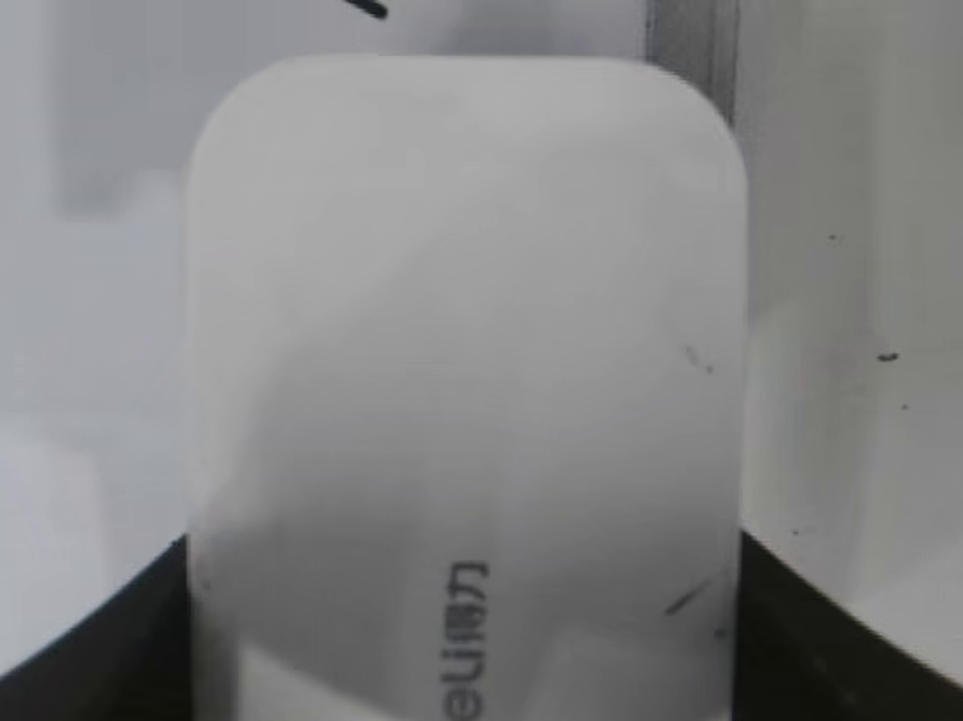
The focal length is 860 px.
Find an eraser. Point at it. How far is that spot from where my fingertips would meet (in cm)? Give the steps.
Where the fingertips would meet: pixel (458, 567), depth: about 12.1 cm
Eraser: pixel (463, 438), depth: about 9.3 cm
Forward = object depth - fingertip depth = 9.3 - 12.1 = -2.8 cm
Right of the fingertips: about 0.1 cm
Down from the fingertips: about -2.0 cm
Total distance = sqrt(forward^2 + right^2 + down^2) = sqrt((-2.8)^2 + 0.1^2 + (-2.0)^2) = 3.4 cm
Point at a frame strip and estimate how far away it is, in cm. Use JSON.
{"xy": [688, 27], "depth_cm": 13.3}
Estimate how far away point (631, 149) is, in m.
0.092
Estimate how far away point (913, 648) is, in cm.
16.1
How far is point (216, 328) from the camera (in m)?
0.093
